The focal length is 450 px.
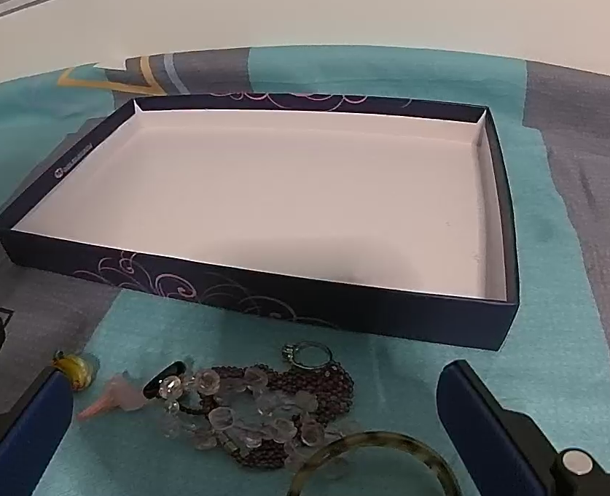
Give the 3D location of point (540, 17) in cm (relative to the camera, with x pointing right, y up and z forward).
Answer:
(21.3, 19.8, 31.6)

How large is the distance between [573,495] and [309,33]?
0.40 meters

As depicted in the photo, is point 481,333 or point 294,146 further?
point 294,146

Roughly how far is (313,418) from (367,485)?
3.5cm

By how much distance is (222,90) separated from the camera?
0.41 m

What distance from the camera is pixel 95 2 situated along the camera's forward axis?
15.53 inches

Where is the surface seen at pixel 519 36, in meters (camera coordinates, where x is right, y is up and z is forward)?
(0.195, 0.184, 0.333)

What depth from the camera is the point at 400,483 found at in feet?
0.48

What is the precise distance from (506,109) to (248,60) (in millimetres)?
242

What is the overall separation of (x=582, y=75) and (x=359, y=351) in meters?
0.33

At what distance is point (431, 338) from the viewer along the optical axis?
0.19 metres

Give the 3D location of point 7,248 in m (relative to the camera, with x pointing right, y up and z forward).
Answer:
(-0.191, -0.001, 0.243)

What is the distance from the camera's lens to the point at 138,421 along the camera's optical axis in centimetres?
17.1

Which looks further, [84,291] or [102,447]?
[84,291]

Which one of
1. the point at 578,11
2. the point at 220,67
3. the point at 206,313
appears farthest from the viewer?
the point at 220,67

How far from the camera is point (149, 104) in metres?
0.37

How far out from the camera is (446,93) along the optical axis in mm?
364

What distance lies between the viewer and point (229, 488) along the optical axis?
0.15m

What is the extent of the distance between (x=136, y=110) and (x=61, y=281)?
0.640ft

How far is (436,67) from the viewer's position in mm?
358

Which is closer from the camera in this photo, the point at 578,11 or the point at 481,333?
the point at 481,333

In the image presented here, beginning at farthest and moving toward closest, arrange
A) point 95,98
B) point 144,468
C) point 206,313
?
point 95,98 → point 206,313 → point 144,468

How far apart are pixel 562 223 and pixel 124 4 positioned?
446 mm
